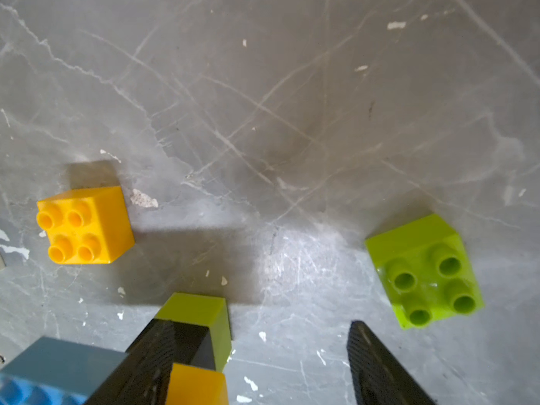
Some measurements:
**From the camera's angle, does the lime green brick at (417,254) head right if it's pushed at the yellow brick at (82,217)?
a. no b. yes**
a. no

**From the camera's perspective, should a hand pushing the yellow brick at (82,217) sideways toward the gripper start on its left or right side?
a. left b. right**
a. left

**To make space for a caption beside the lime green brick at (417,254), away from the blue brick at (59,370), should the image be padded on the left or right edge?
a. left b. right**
b. right

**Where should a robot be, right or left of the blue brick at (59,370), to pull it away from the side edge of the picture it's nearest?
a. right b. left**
a. right

